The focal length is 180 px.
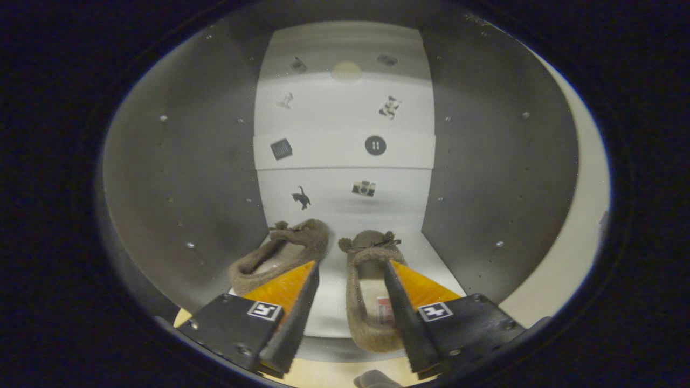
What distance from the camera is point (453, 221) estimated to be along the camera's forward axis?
0.262m

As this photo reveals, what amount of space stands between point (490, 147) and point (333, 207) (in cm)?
30.5

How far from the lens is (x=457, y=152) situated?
24.2 cm

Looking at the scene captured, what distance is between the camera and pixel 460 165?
23.8 centimetres

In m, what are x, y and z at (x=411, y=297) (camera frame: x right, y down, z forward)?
(0.036, 0.067, 0.087)

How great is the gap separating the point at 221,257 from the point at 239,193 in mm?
127

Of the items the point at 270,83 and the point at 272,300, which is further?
the point at 270,83

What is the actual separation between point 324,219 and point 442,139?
30.0 cm

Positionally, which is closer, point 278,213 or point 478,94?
point 478,94

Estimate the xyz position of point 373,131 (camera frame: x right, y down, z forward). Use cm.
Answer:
(4.1, -15.1, 30.8)

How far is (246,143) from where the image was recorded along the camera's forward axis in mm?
267

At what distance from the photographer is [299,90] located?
0.885 ft

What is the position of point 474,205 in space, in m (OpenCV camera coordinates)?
(0.174, 0.007, 0.207)

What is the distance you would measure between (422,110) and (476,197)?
226mm

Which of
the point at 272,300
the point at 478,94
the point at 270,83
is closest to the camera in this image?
the point at 272,300

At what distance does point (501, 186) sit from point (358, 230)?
294mm

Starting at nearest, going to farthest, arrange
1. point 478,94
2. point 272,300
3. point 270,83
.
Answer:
point 272,300 → point 478,94 → point 270,83

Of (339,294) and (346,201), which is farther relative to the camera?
(346,201)

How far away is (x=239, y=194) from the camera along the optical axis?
25.3cm

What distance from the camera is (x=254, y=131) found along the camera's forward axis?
0.290m

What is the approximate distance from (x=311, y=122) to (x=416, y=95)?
0.223 meters

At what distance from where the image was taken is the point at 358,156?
12.75 inches

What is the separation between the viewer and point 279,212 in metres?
0.357
